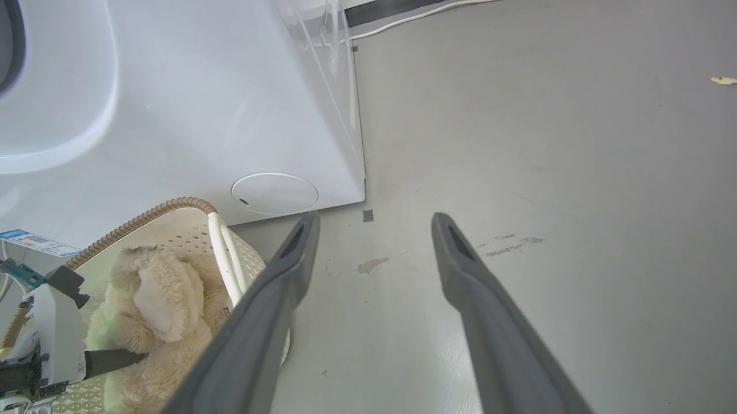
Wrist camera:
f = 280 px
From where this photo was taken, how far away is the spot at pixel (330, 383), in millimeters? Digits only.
344
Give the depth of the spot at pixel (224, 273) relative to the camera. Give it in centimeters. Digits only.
25.8
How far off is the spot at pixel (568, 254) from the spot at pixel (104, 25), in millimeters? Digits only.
511
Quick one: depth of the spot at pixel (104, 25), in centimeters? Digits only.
19.1
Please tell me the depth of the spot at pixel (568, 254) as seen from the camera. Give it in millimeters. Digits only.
353
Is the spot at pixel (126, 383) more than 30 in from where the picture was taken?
no
